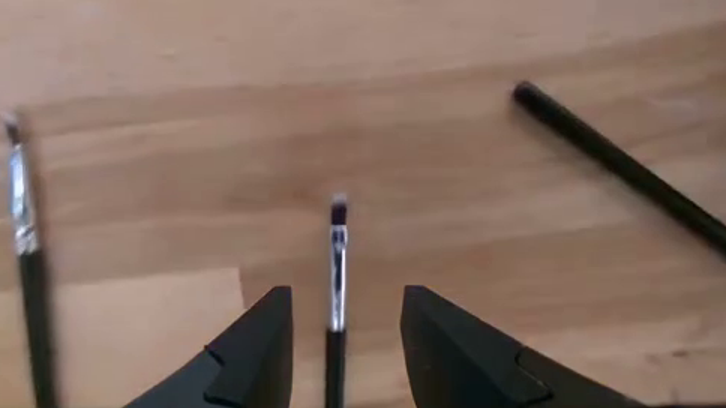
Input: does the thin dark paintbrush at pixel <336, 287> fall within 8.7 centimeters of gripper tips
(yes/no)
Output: yes
